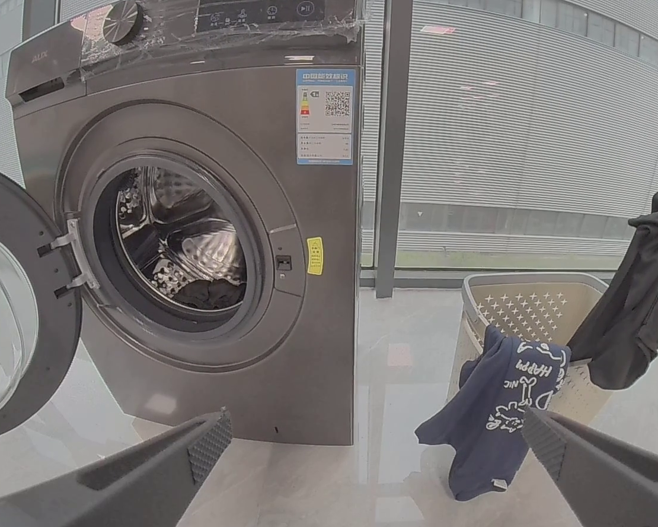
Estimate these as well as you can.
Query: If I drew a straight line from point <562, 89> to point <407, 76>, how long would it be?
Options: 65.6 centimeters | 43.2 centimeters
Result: 65.6 centimeters
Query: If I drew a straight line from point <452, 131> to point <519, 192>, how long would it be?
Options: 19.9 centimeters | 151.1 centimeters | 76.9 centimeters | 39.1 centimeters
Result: 39.1 centimeters
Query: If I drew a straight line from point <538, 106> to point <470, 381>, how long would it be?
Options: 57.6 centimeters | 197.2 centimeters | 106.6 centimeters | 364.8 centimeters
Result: 106.6 centimeters
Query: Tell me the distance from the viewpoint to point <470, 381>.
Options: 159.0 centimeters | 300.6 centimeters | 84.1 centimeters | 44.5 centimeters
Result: 44.5 centimeters
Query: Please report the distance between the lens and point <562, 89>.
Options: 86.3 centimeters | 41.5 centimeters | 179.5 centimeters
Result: 86.3 centimeters
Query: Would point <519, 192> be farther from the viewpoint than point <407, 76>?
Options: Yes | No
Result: Yes
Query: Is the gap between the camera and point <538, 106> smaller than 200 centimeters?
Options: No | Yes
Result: Yes
